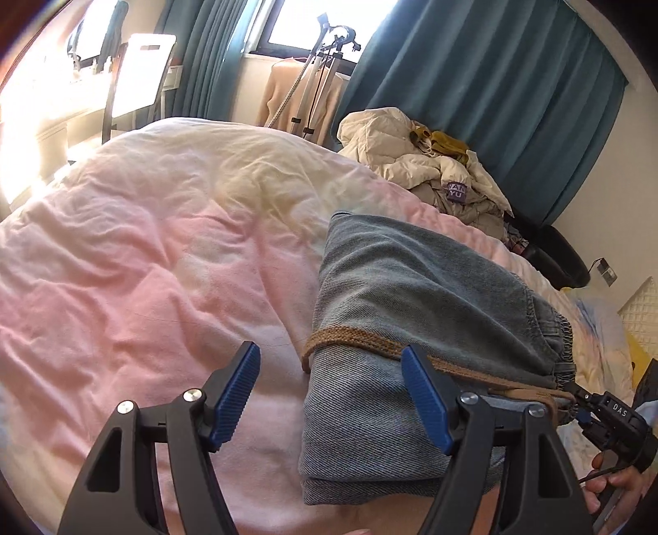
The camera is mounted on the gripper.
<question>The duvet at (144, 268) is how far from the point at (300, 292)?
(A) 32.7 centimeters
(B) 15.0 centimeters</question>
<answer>B</answer>
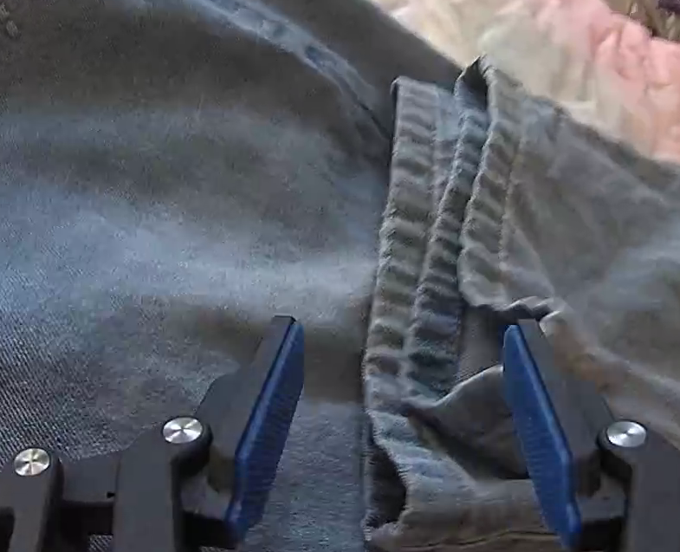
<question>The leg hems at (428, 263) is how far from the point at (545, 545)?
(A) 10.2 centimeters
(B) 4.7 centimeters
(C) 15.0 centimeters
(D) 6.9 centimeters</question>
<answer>A</answer>
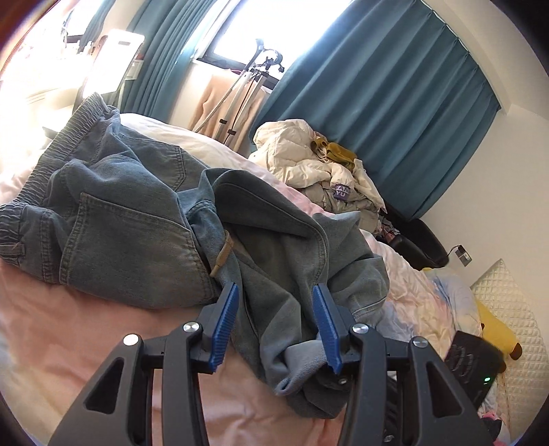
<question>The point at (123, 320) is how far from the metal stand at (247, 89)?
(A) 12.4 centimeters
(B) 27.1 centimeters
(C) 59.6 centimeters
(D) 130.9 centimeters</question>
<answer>D</answer>
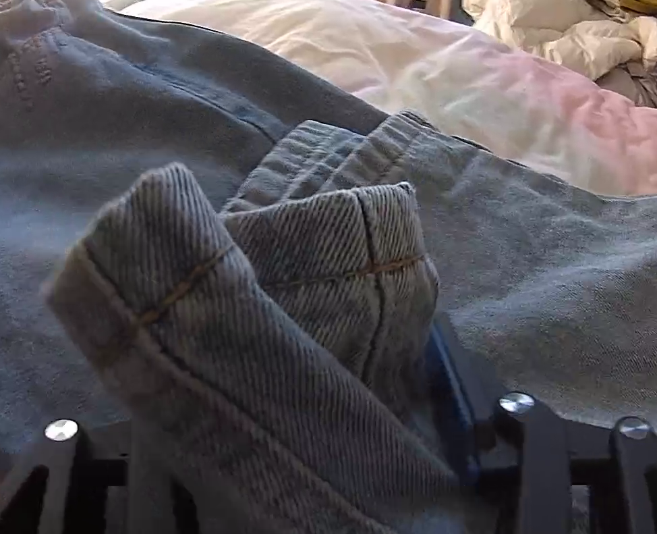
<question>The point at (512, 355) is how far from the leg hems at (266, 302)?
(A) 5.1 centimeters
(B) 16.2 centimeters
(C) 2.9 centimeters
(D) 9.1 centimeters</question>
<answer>D</answer>
